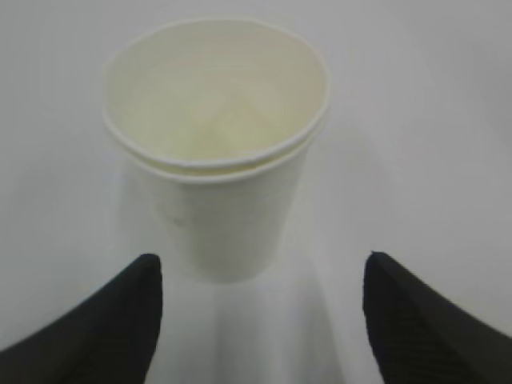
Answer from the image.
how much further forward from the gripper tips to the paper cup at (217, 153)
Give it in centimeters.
About 6.8 cm, forward only.
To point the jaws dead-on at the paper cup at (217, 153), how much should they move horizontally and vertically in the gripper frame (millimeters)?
Shift 20 mm left and 20 mm up.
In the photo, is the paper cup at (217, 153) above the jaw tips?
Yes.
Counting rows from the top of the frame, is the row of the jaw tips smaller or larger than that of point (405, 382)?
The row number is smaller for the jaw tips.
